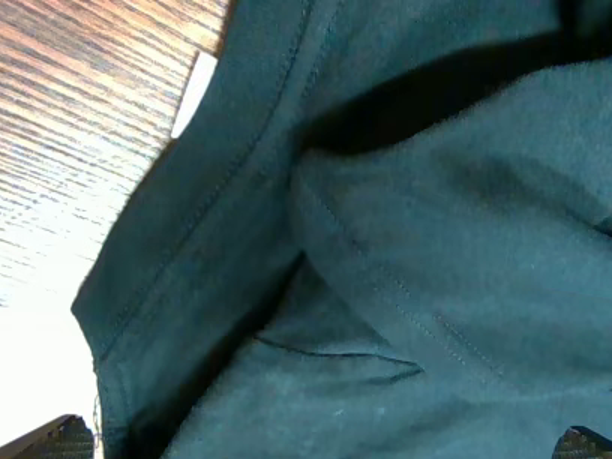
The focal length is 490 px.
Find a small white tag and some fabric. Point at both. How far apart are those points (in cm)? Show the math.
Small white tag: at (201, 72), depth ≈ 13.6 cm
Fabric: at (452, 254), depth ≈ 15.7 cm
Offset in the image plane ≈ 9.1 cm
Depth offset = 15.7 − 13.6 = 2.1 cm
Total distance = √(offset in the image plane² + depth offset²) = √(9.1² + 2.1²) = 9.3 cm
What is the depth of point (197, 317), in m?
0.17
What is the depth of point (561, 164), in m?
0.15
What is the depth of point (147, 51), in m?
0.13
